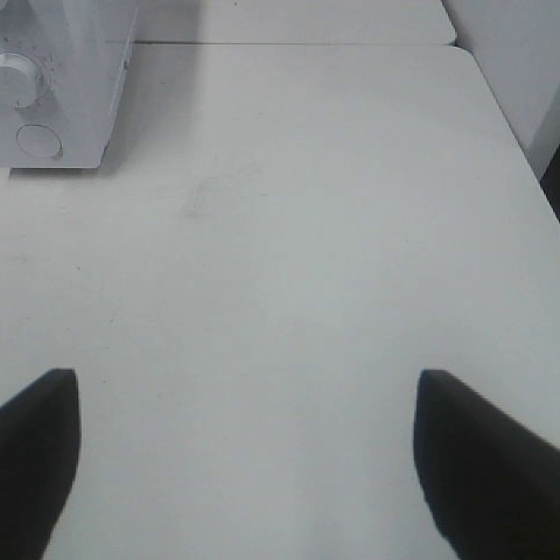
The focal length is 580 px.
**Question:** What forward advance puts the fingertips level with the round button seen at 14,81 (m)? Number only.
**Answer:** 0.351

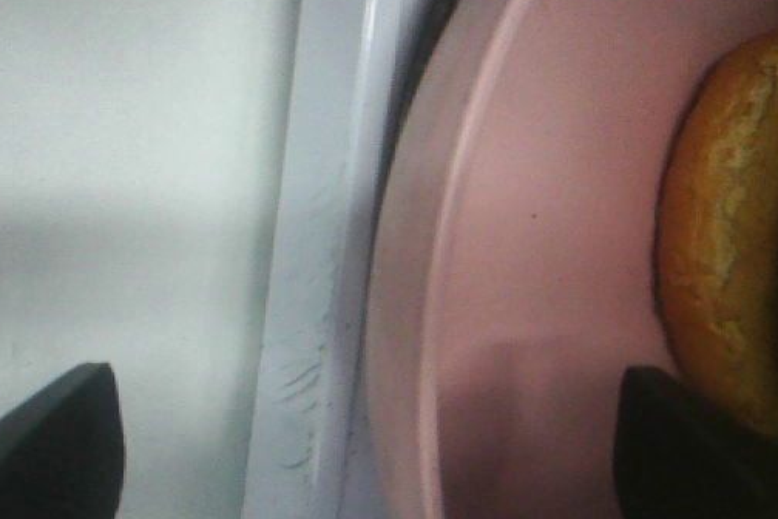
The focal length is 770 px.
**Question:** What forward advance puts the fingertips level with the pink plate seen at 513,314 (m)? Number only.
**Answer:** 0.052

